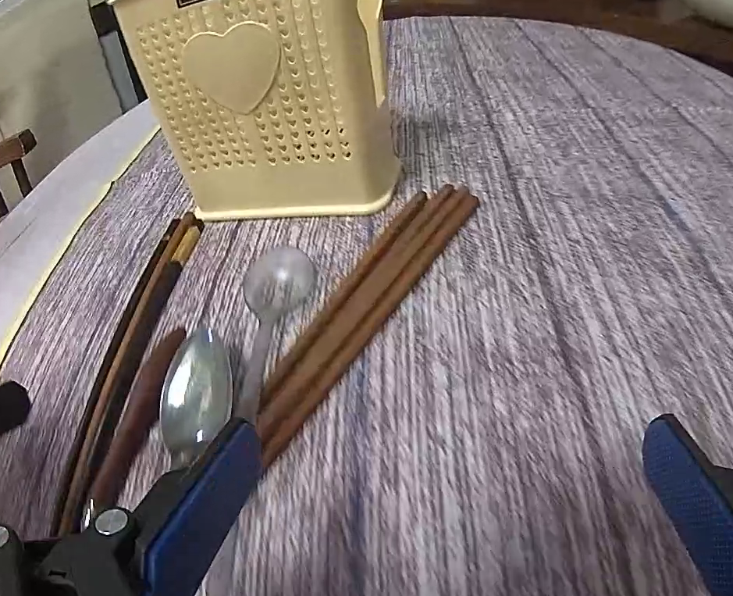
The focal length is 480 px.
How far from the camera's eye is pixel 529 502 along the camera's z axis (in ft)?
0.455

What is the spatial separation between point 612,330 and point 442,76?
31.5 centimetres

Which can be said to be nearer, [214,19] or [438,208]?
[214,19]

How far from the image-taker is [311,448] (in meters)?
0.171

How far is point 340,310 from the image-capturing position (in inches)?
8.39

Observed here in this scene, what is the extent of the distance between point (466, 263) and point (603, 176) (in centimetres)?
11.5

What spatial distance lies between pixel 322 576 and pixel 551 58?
0.476 m

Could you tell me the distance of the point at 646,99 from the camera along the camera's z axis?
328 millimetres

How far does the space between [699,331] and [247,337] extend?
0.201 metres

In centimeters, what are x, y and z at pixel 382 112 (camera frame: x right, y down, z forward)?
(0.7, -10.4, 25.8)

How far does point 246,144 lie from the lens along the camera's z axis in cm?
25.4

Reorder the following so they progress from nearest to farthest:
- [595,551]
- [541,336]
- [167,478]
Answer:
[167,478]
[595,551]
[541,336]

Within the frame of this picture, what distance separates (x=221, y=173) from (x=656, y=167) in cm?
27.0

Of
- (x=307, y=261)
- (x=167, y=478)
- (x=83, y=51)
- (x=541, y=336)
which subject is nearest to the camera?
(x=167, y=478)

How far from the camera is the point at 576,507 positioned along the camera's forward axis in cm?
13.3

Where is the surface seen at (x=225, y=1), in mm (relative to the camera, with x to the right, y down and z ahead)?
(-73, -138, 190)

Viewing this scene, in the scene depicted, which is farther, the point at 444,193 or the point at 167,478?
the point at 444,193

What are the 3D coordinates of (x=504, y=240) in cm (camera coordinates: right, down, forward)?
(6.8, -2.9, 23.1)

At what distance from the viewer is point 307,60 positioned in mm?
209

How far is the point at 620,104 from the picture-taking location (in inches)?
12.78

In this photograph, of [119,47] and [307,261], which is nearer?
[307,261]

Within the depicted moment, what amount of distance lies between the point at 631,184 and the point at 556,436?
17.4 centimetres

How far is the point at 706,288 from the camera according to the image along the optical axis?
0.180m
